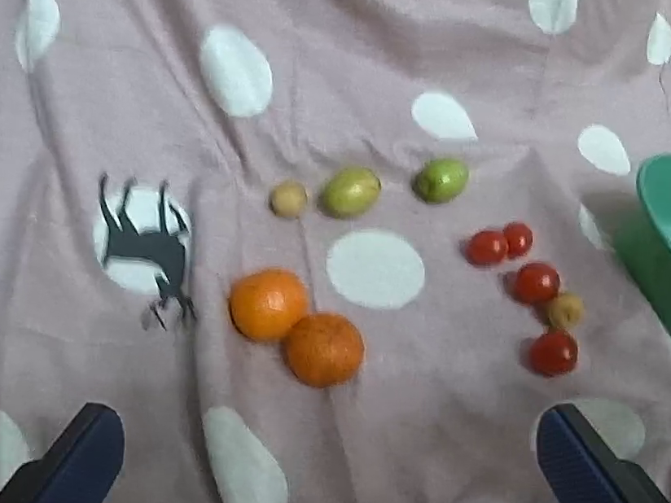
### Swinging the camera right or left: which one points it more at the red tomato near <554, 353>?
right

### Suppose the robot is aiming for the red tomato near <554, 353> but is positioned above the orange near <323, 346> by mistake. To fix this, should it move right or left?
right

